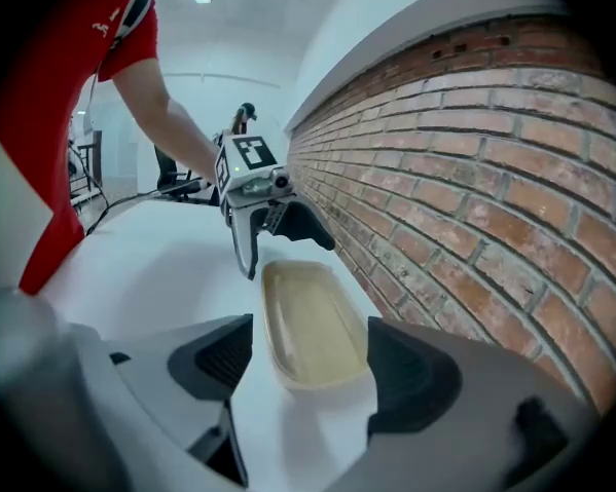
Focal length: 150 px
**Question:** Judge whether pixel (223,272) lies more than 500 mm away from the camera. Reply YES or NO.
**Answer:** NO

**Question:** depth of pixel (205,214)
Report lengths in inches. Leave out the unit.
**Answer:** 16.2

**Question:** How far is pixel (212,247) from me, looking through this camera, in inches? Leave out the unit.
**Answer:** 12.0

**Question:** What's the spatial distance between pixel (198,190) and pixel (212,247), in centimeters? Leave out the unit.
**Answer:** 224.1

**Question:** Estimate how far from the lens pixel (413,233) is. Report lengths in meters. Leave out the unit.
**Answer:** 0.310

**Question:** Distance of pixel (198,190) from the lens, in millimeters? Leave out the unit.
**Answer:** 1892

